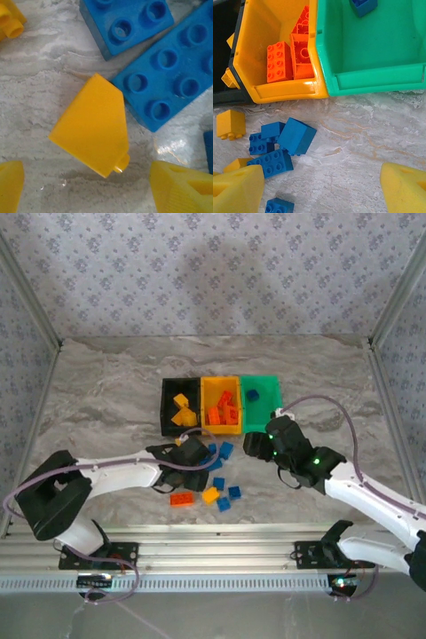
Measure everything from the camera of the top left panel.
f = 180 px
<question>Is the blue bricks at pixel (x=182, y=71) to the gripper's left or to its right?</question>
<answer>Right.</answer>
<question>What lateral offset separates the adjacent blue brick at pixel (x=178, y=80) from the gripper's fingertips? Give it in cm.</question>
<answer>Right by 4.0 cm.</answer>
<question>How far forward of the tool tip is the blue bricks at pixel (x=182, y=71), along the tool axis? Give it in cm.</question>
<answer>0.9 cm.</answer>
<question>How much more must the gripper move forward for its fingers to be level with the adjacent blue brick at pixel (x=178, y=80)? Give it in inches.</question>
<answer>0.3 in.</answer>
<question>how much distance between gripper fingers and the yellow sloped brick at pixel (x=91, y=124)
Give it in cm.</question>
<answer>3.6 cm.</answer>
